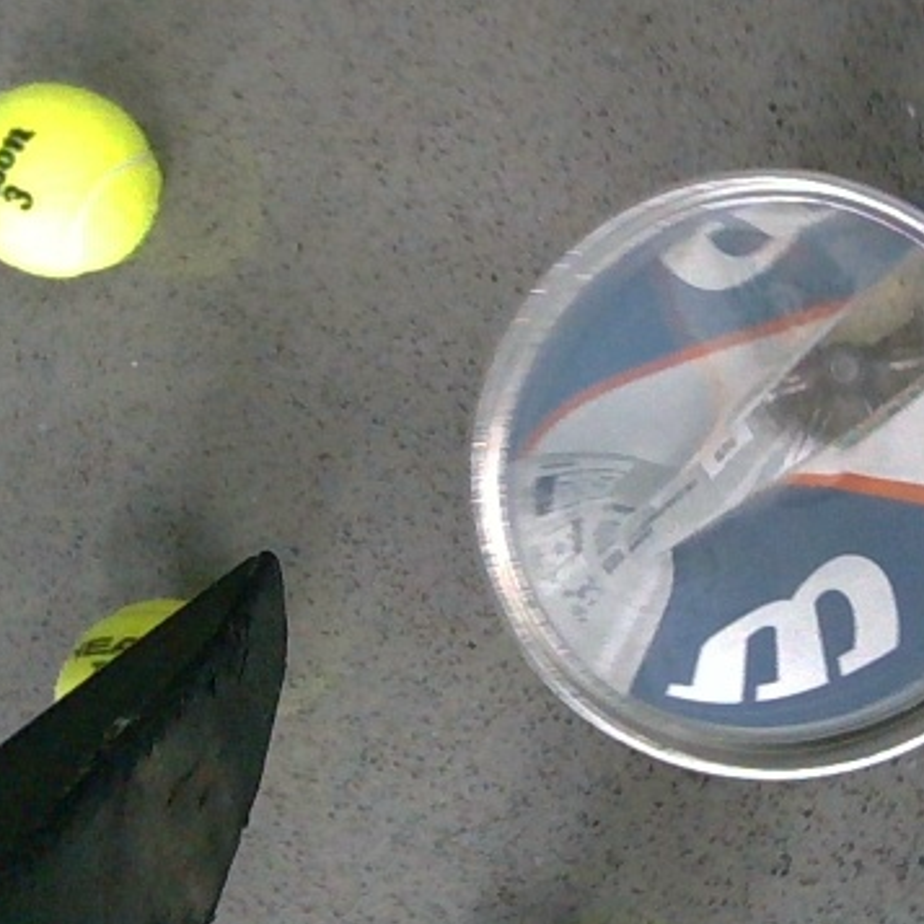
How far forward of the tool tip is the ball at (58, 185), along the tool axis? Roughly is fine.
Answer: 258 millimeters
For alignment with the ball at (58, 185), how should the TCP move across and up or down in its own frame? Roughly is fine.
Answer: 192 millimeters to the left, 47 millimeters down
